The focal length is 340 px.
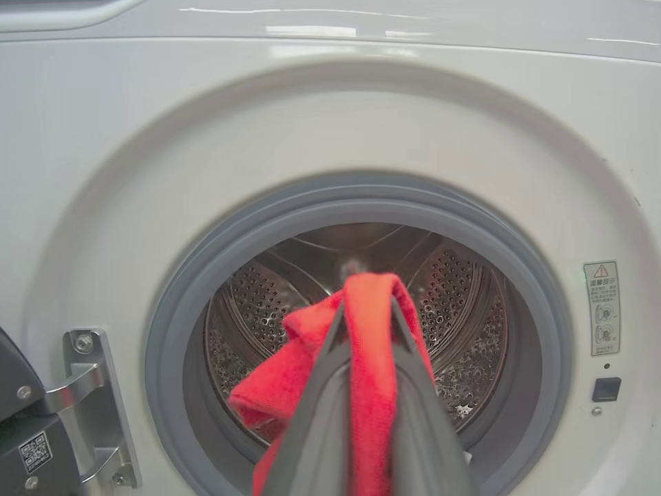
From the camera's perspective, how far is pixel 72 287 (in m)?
0.188

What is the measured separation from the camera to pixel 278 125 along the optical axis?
169 mm

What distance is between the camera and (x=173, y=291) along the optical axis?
18.8cm

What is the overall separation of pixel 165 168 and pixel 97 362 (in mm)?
121

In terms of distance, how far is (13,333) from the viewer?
18.4cm

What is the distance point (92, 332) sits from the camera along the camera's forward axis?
0.193 m

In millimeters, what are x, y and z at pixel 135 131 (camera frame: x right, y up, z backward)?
(-89, 53, -164)

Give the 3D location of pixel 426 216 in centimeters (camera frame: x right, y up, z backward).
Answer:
(5.2, 1.7, -17.9)

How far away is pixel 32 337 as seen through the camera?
7.42 inches

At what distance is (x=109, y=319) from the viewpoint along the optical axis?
195 millimetres

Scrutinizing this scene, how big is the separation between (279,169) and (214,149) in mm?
32

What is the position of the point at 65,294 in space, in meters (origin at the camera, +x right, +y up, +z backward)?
(-0.140, -0.025, -0.188)

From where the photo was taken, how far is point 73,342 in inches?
7.69

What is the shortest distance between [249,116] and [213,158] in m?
0.027

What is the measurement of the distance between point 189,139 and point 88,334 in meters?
0.123

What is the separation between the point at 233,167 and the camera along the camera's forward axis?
0.173 m
